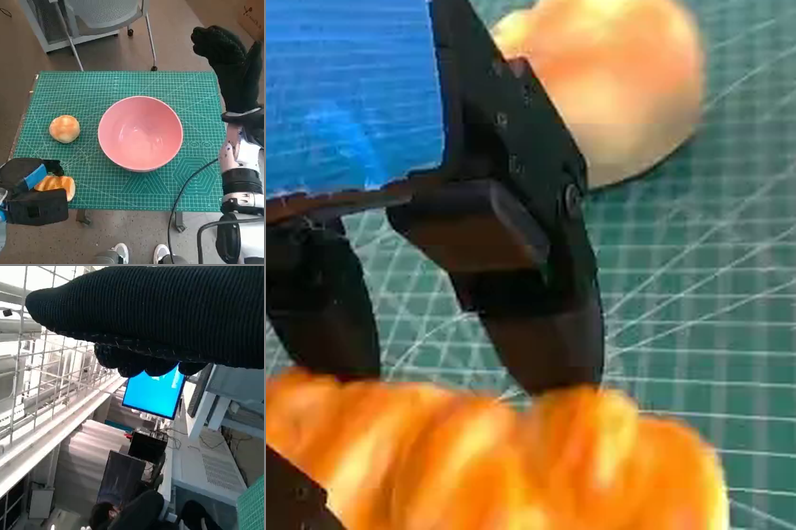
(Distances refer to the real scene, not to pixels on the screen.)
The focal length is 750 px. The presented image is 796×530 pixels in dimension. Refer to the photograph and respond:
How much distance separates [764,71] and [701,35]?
1.41 inches

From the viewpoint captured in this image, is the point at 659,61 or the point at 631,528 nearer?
the point at 631,528

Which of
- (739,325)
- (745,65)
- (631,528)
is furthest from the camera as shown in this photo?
(745,65)

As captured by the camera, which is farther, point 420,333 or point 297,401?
point 420,333

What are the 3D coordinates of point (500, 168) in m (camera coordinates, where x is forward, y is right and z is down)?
(0.111, -0.005, -0.014)

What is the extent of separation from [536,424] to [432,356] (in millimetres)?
81

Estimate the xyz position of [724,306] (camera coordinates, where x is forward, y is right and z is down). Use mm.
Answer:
(208, 52, 12)

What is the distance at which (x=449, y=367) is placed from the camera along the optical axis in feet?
0.70

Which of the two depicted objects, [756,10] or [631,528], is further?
[756,10]

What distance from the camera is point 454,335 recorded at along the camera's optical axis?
221mm

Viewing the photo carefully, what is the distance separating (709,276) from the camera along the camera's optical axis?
217mm

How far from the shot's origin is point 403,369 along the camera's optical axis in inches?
8.49

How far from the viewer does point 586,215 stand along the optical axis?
245 mm

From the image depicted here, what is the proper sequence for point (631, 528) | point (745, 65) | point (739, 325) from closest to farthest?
1. point (631, 528)
2. point (739, 325)
3. point (745, 65)

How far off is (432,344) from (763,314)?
0.09m

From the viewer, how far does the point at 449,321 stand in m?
0.23

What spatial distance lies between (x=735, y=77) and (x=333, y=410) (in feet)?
0.64

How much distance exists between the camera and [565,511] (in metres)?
0.13

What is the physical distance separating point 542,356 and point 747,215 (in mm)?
118

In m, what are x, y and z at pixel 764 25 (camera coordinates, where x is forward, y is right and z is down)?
(0.296, 0.086, -0.089)

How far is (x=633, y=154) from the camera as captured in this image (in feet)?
0.78

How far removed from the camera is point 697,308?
0.21m

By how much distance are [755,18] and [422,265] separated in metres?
0.16
